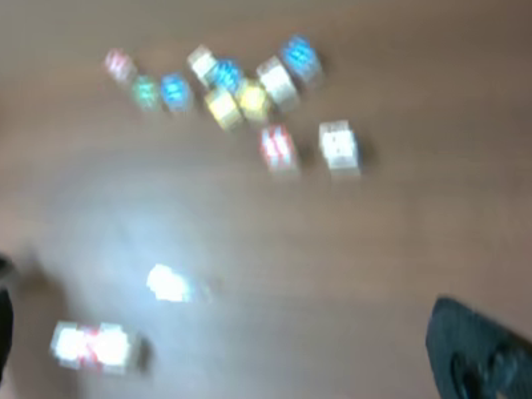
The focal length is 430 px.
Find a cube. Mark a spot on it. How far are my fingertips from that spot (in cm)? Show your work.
Where the fingertips would meet: at (219, 316), depth ≈ 9.5 cm
Cube: at (338, 145), depth ≈ 44.4 cm
Forward = object depth − fingertip depth = 44.4 − 9.5 = 34.9 cm
Right of the fingertips ≈ 12.1 cm
Down from the fingertips ≈ -4.8 cm
Total distance = √(forward² + right² + down²) = √(34.9² + 12.1² + (-4.8)²) = 37.2 cm
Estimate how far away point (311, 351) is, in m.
0.387
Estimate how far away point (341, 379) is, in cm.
36.7
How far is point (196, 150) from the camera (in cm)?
56.3
